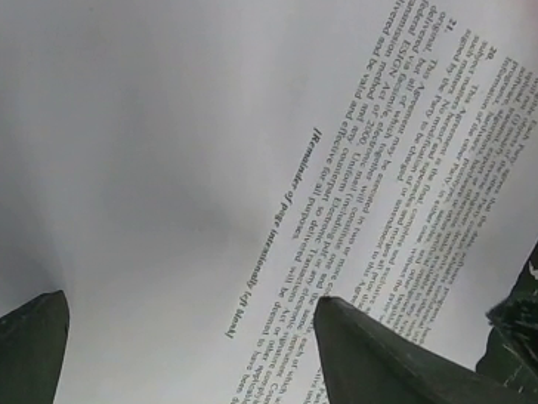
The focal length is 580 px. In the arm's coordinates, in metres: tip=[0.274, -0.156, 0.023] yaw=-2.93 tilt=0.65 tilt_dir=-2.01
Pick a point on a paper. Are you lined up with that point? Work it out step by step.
Paper: pixel (163, 99)
Spot straight below the gripper: (162, 286)
Offset right in the image ≈ 0.000 m
Offset up in the image ≈ 0.052 m
Image right, in the arm's axes = (cos(yaw), sin(yaw)) = (cos(-2.93), sin(-2.93)) = (-0.978, -0.210)
Image up, in the arm's axes = (-sin(yaw), cos(yaw)) = (0.210, -0.978)
Move = offset right × image right + offset up × image up = 0.000 × (-0.978, -0.210) + 0.052 × (0.210, -0.978) = (0.011, -0.051) m
New position = tip + move = (0.274, -0.156) + (0.011, -0.051) = (0.285, -0.207) m
Distance to move = √(0.011² + (-0.051)²) = 0.052 m
Lined up (within 0.02 m)? 0.052 ≥ 0.02, so no
